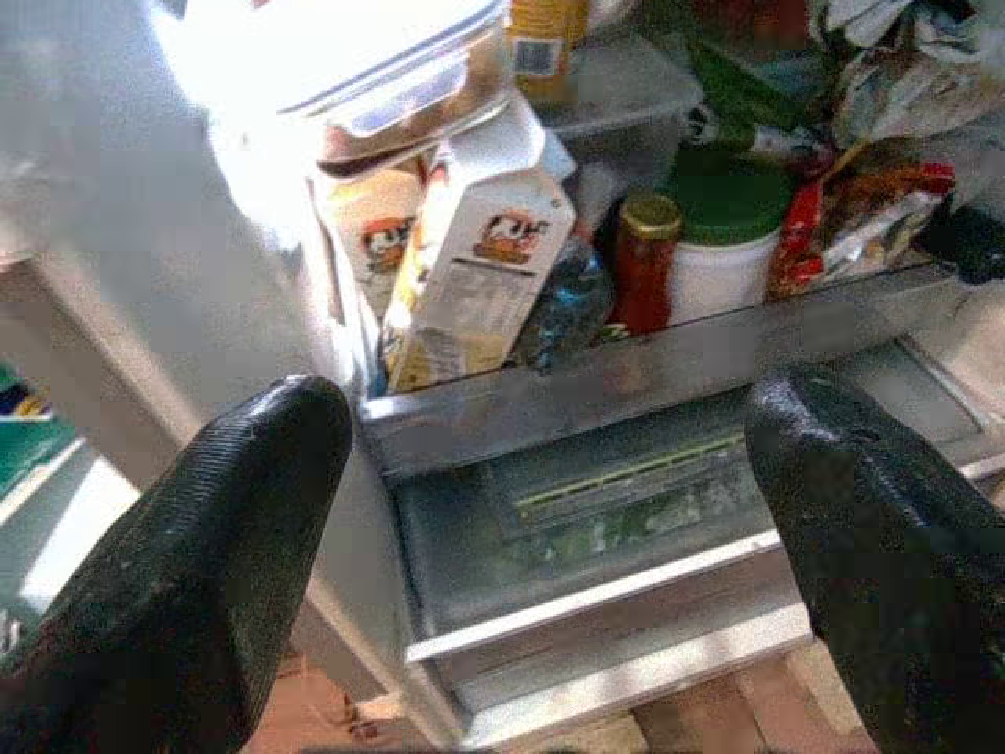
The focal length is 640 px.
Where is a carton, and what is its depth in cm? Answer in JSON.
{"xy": [493, 223], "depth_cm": 34.1}
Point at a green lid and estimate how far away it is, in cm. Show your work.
Location: (730, 200)
Edges: (666, 190), (784, 216)
Apparent size = sqrt((784 - 666)**2 + (216 - 190)**2) = 121 px
Physical size ~ 7.9 cm
Depth = focal length * physical size / apparent size = 640 * 7.9 / 121 = 41.8 cm
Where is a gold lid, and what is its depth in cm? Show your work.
Location: (650, 215)
Edges: (619, 215), (680, 215)
Apparent size = 680 - 619 = 61 px
Physical size ~ 3.7 cm
Depth = focal length * physical size / apparent size = 640 * 3.7 / 61 = 38.8 cm
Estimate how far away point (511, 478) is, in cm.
49.9
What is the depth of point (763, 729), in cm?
70.1
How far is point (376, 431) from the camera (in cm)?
41.8
